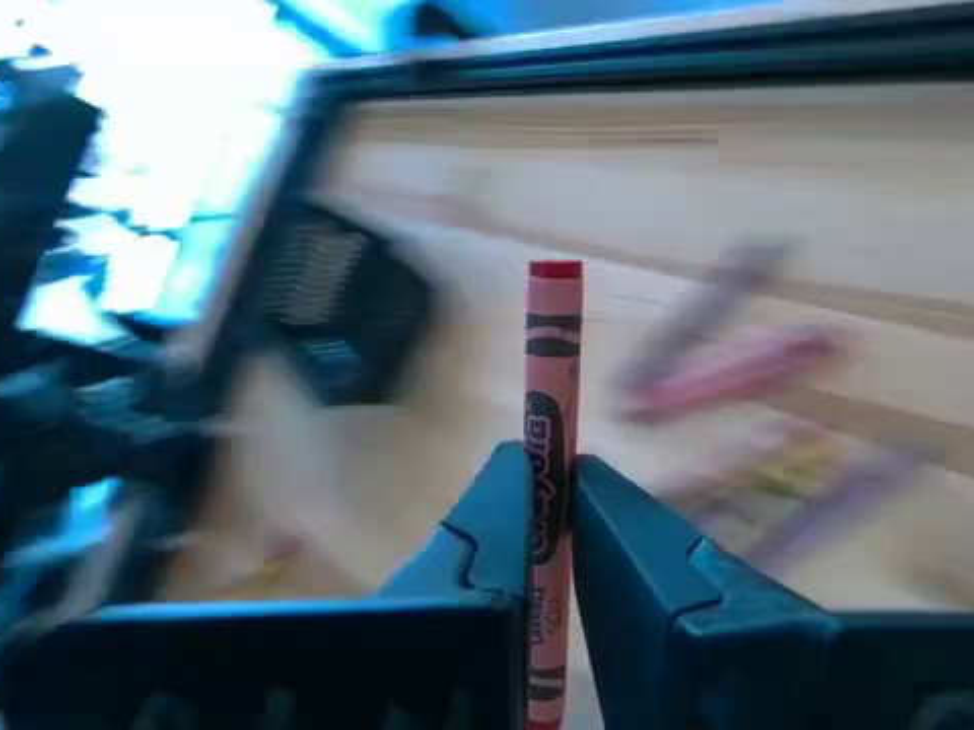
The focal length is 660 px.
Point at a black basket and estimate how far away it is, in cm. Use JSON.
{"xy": [343, 295], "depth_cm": 47.9}
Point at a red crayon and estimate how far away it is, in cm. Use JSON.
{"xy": [552, 274], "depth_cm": 9.8}
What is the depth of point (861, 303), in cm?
24.9
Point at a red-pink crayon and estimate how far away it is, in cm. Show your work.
Pixel: (796, 347)
Opposite edges: (642, 419), (834, 333)
Size in the image = √((834 − 642)² + (419 − 333)²) = 210 px
Physical size ≈ 8.7 cm
Distance = focal length × physical size / size in the image = 660 × 8.7 / 210 = 27.3 cm
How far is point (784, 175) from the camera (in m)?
0.285
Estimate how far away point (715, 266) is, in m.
0.296
